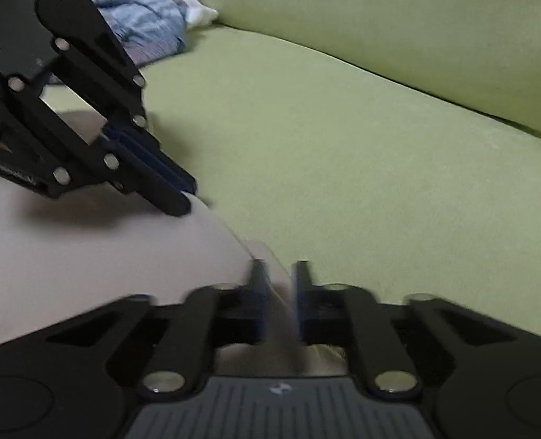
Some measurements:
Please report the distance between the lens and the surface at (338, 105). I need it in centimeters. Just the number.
33.3
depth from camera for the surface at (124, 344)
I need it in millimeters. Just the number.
73
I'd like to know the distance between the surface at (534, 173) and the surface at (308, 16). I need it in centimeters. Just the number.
29.0
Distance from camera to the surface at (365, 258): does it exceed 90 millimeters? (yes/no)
yes
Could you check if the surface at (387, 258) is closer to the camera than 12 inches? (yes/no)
yes
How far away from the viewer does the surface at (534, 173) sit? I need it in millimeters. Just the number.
278
